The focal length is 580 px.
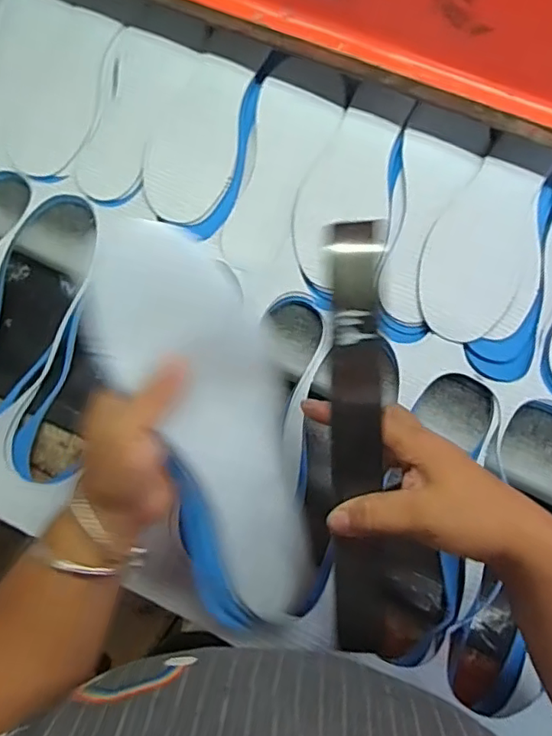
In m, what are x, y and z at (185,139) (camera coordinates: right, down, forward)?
(-0.098, -0.246, 0.625)

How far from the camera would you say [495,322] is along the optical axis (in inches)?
21.64

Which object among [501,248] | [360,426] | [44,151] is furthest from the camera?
[44,151]

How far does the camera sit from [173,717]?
0.859 feet

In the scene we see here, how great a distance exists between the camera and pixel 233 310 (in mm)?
362

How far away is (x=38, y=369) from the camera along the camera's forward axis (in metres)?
0.58

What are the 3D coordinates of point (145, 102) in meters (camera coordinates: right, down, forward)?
(-0.144, -0.293, 0.642)

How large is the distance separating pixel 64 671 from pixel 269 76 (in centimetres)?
60.0

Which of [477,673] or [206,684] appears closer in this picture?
[206,684]

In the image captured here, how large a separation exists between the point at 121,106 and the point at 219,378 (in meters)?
0.43

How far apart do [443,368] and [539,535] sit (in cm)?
22.9

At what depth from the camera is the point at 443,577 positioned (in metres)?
0.51

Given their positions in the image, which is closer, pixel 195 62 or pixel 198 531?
pixel 198 531

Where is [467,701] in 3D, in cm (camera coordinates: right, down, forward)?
(15.4, 26.8, 46.6)

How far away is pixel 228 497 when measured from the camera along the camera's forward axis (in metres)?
0.37

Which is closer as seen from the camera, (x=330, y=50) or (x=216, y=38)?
(x=330, y=50)

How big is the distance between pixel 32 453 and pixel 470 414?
0.41m

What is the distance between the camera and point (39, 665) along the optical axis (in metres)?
0.36

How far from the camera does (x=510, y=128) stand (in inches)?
21.94

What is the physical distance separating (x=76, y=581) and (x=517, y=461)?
0.38 metres

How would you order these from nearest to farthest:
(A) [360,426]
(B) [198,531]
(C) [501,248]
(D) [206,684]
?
1. (D) [206,684]
2. (A) [360,426]
3. (B) [198,531]
4. (C) [501,248]

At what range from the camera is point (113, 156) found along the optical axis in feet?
2.05

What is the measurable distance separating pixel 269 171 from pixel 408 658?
1.566ft
